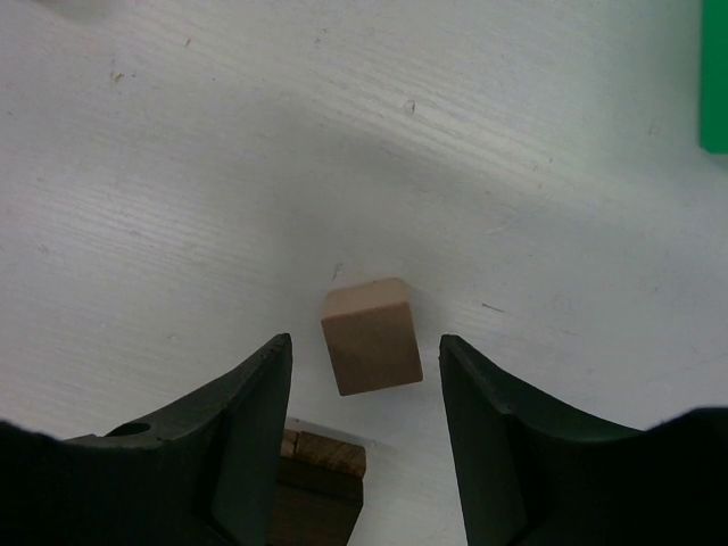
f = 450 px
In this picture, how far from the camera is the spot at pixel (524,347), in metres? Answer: The camera is 0.182 m from the spot at pixel (524,347).
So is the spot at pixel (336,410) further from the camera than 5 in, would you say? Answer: Yep.
